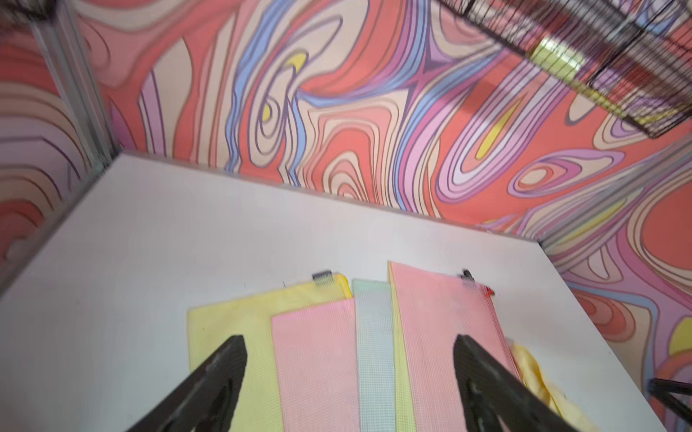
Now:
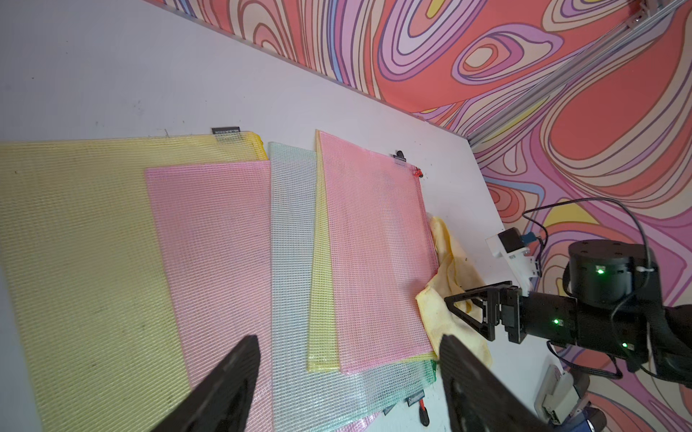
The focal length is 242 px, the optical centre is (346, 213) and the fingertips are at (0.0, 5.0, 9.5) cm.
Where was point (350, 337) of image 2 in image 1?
out of view
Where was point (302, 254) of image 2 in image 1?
[385, 392]
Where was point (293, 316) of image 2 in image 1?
out of view
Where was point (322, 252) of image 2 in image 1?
[403, 390]
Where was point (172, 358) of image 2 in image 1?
out of view
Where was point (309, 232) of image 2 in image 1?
[390, 368]
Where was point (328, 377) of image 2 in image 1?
out of view
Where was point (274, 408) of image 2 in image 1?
out of view
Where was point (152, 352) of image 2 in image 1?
out of view
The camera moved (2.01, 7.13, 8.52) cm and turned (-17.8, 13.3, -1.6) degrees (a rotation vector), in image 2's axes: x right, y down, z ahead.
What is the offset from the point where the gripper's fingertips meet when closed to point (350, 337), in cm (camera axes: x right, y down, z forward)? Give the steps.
Same point in image 1: out of view, so can't triangulate
Depth by eye ~ 30.8 cm
Right of the camera ~ 0.6 cm
Down from the camera ~ 14.9 cm
Offset = (right, down, depth) - fingertips = (0.6, 14.9, 30.8) - (0.0, 5.0, 9.5) = (0.6, 9.9, 21.3) cm
Between the fingers? no
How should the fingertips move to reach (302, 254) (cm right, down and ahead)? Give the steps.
Same point in image 1: (385, 392)
Lens distortion: small, but non-square pixels can throw off triangulation
Depth by eye ~ 31.5 cm
Right of the camera ~ -5.7 cm
Down from the camera ~ 5.0 cm
Offset = (right, down, depth) - fingertips = (-5.7, 5.0, 31.5) - (0.0, 5.0, 9.5) = (-5.7, 0.0, 22.0) cm
Between the fingers? no
